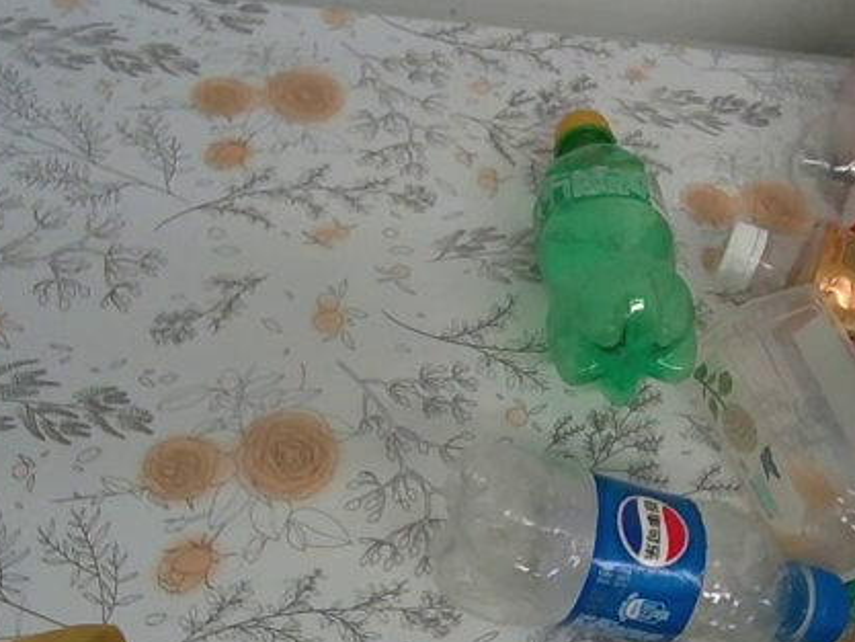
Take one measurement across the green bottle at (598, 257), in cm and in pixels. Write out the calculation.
Real span ≈ 5.8 cm
Edge pixels: (541, 264), (673, 249)
Apparent span = √((673 − 541)² + (264 − 249)²) = 133 px
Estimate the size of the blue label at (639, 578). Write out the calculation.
Real span ≈ 5.2 cm
Edge pixels: (627, 637), (657, 490)
Apparent span = √((657 − 627)² + (637 − 490)²) = 150 px
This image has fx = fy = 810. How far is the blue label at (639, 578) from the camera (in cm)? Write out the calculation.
Depth = focal length × real span ÷ apparent span = 810 × 5.2 ÷ 150 = 28.1 cm
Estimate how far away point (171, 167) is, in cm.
38.5
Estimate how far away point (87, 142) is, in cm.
38.2
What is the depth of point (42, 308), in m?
0.337
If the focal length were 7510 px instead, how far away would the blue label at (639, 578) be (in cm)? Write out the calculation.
Depth = focal length × real span ÷ apparent span = 7510 × 5.2 ÷ 150 = 260.3 cm
